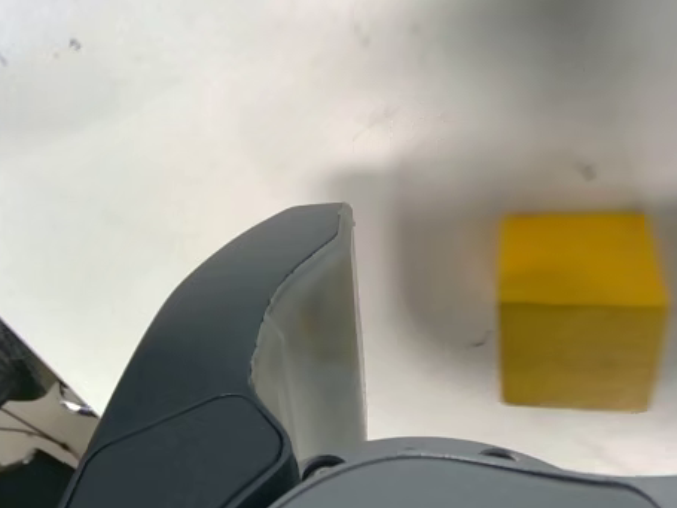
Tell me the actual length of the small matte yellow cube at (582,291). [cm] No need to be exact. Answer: 5
